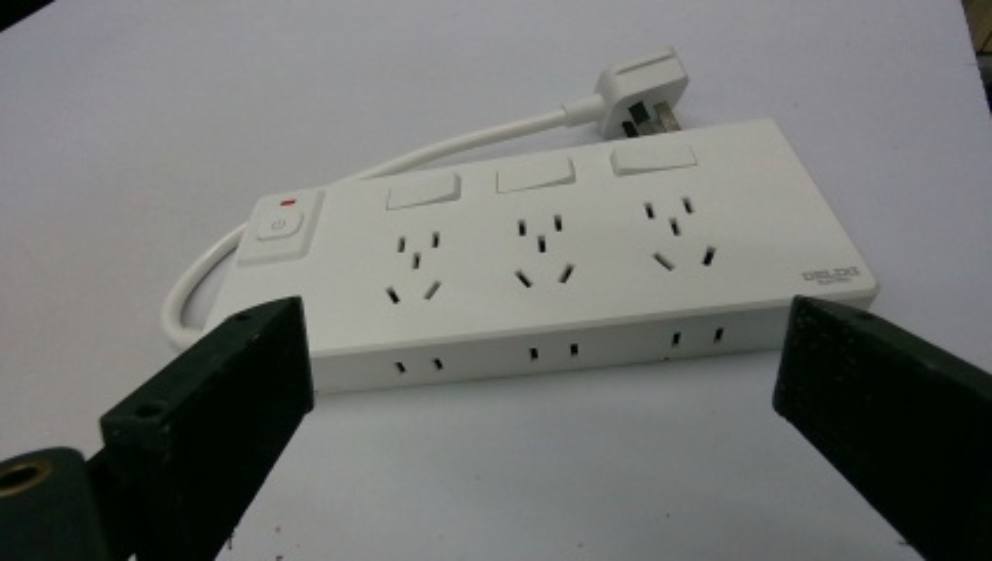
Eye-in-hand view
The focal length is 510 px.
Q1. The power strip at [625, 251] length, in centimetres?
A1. 20.9

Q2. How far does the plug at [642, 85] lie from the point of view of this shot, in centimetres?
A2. 20.9

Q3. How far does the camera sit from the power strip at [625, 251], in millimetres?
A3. 164

